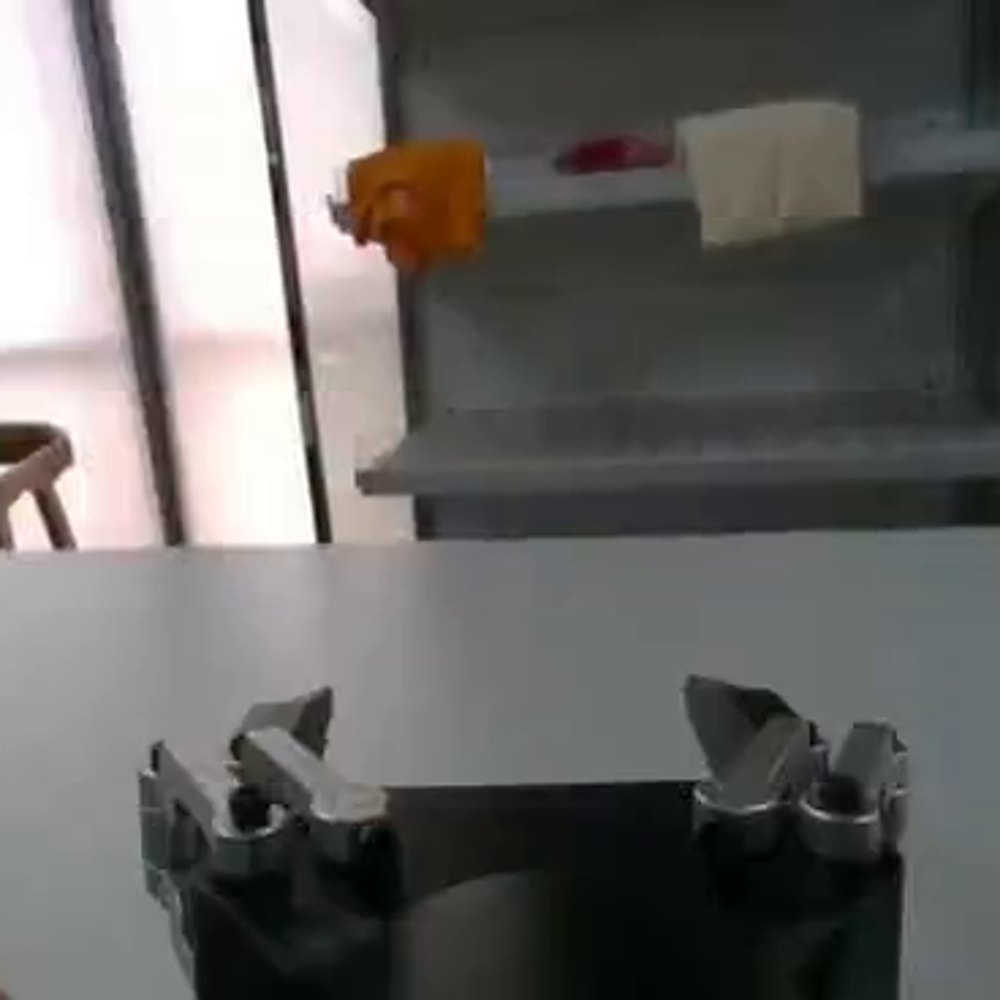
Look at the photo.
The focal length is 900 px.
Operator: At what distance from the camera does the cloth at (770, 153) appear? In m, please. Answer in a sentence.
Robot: In camera coordinates, the cloth at (770, 153) has a depth of 1.057 metres.
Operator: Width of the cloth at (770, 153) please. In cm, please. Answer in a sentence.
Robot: Width-wise, the cloth at (770, 153) comes in at 19.4 centimetres.
